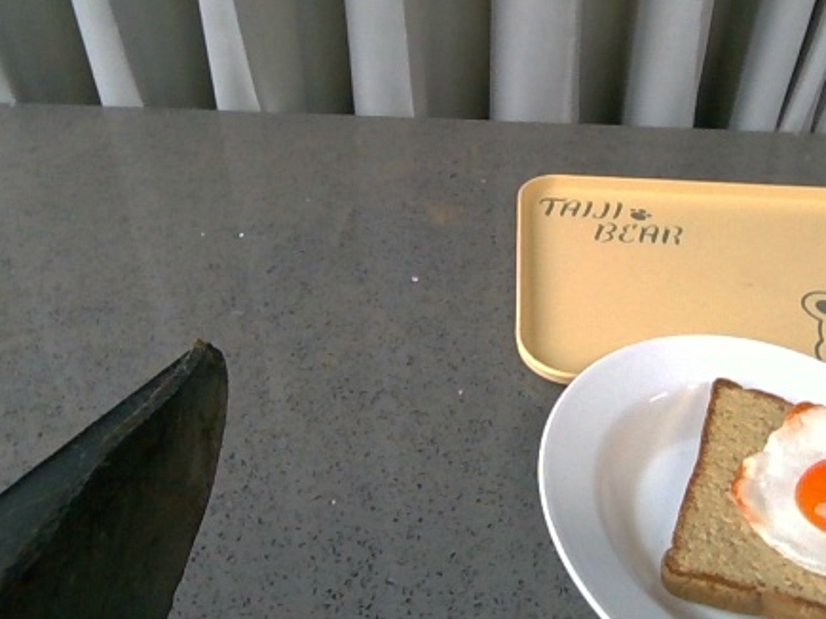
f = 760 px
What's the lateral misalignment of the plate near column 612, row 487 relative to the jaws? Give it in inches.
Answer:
right by 2.6in
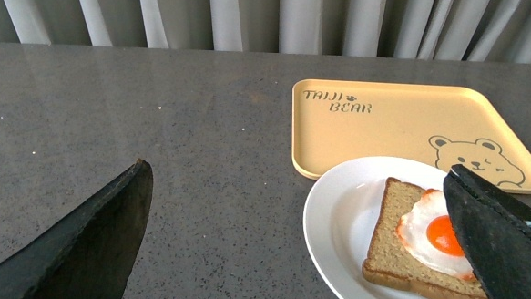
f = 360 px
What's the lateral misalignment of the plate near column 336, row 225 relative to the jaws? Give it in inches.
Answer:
right by 2.6in
